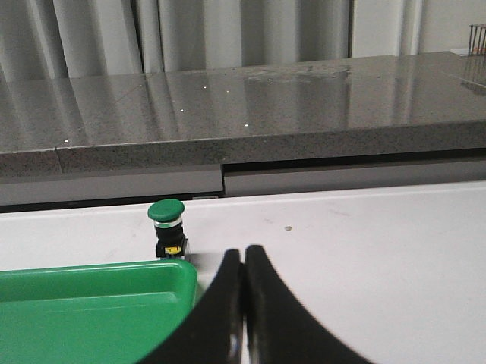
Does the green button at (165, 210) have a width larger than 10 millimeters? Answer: Yep.
